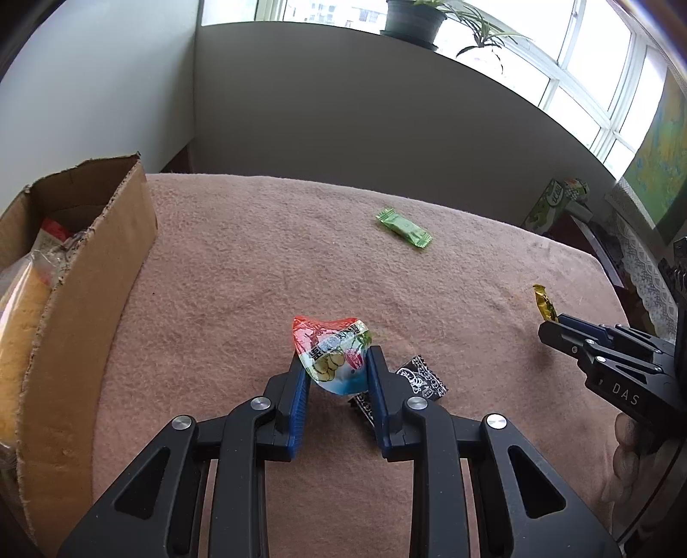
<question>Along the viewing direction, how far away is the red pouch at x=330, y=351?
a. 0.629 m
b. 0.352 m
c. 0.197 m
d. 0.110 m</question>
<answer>d</answer>
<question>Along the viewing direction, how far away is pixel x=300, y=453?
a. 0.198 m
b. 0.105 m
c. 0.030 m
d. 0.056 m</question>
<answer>b</answer>
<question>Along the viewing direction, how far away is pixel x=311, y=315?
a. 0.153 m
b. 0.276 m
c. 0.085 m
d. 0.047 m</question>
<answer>a</answer>
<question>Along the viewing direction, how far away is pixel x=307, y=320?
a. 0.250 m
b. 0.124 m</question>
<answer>b</answer>
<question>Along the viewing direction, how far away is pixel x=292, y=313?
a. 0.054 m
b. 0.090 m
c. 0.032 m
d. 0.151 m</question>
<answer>d</answer>
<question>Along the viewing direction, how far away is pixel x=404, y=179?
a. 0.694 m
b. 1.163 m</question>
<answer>a</answer>
